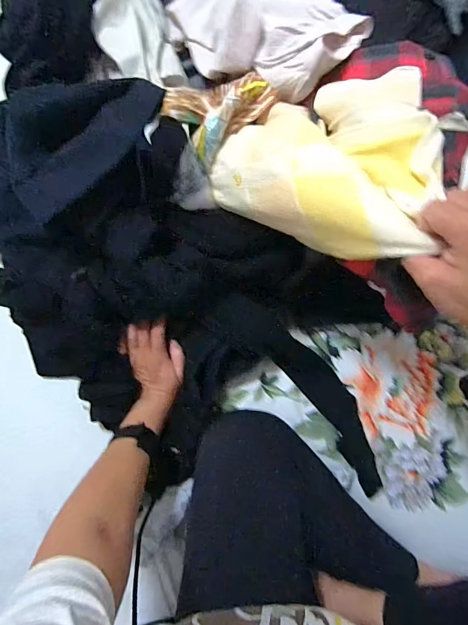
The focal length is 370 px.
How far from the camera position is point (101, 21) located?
51.6 centimetres

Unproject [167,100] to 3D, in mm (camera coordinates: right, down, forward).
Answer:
(-91, -292, 512)

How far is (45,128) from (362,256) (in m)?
0.387

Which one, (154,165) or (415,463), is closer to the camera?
(154,165)

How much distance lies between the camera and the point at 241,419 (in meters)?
0.546

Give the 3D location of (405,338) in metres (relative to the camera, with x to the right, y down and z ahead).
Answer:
(0.259, 0.039, 0.560)

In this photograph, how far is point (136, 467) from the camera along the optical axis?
0.430 meters

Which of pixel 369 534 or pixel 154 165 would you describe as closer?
pixel 154 165

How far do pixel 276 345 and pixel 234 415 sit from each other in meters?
0.123

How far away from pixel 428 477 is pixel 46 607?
48.4 cm

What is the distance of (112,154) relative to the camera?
16.92 inches

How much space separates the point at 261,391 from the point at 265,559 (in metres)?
0.215

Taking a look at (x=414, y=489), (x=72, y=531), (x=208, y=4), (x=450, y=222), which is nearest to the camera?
(x=450, y=222)

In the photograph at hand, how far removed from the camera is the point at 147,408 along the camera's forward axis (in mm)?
525

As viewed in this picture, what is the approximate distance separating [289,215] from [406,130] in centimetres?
12.8

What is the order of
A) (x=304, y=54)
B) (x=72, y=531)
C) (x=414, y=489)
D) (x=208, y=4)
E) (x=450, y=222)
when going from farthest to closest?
(x=414, y=489) > (x=208, y=4) > (x=304, y=54) > (x=72, y=531) > (x=450, y=222)

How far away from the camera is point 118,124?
0.434 m

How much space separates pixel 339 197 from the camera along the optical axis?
0.327 metres

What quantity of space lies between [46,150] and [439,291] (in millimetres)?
437

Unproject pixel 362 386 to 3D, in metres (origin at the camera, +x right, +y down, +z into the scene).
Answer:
(0.191, 0.110, 0.546)

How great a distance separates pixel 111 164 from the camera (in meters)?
0.430

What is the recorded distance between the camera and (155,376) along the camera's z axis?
1.748 feet

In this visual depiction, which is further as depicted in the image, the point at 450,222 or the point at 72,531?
the point at 72,531
